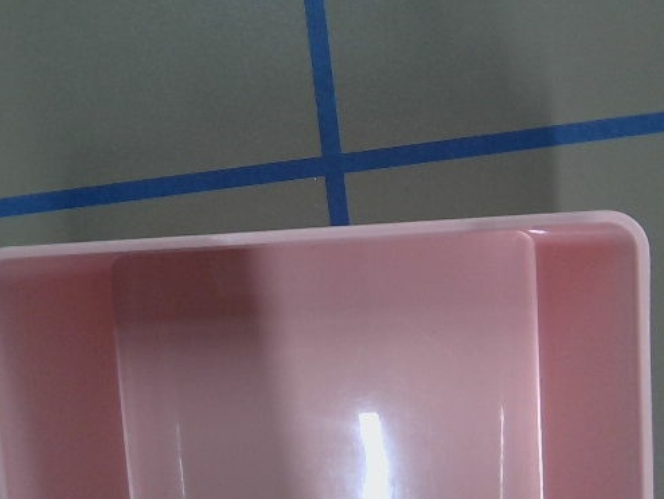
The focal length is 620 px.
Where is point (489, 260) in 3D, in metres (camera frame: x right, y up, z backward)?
(0.081, -0.006, -0.319)

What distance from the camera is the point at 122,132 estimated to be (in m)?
0.326

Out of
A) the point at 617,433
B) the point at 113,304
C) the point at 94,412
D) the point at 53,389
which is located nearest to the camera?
the point at 617,433

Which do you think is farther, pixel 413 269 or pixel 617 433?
pixel 413 269

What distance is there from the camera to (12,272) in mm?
243

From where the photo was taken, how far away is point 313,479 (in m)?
0.332

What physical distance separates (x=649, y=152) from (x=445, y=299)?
0.413ft

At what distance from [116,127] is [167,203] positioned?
0.048 m

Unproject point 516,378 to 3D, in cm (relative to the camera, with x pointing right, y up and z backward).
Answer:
(9.6, -6.7, -32.3)

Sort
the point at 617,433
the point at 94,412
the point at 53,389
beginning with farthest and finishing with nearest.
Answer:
the point at 94,412 > the point at 53,389 > the point at 617,433

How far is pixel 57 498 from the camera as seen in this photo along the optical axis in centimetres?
26.9

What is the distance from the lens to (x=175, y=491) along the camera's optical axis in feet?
1.104

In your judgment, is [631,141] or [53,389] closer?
[53,389]

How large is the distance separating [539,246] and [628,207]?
0.163ft

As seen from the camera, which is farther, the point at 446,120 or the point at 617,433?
the point at 446,120

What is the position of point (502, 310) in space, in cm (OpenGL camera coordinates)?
(8.8, -3.1, -32.1)

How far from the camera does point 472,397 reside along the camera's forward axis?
12.78 inches

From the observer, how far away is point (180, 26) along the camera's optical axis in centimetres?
32.0

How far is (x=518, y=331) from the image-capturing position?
32.1 cm

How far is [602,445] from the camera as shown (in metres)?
0.257

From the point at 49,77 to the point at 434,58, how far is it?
200mm

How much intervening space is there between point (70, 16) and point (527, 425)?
12.56 inches

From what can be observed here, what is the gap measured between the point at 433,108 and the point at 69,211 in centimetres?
19.9
